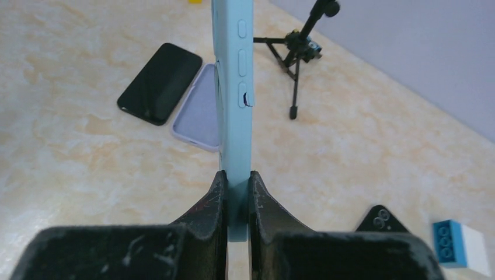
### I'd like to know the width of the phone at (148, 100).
About 7.3 cm.

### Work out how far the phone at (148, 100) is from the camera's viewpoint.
About 35.5 cm.

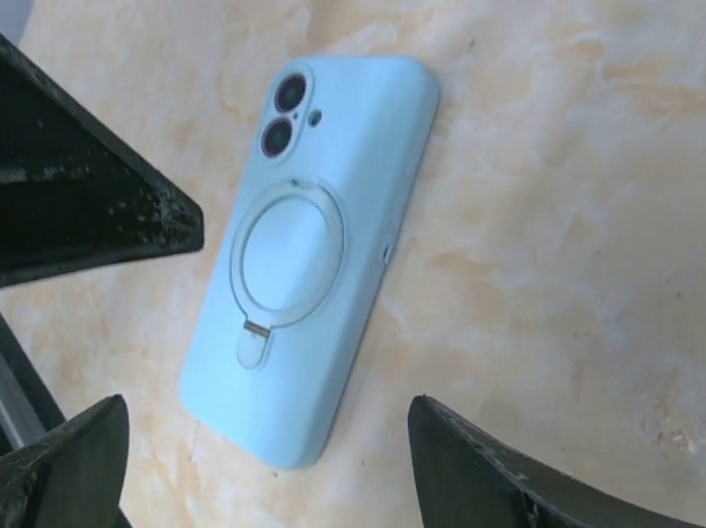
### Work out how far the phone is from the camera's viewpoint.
About 20.8 cm.

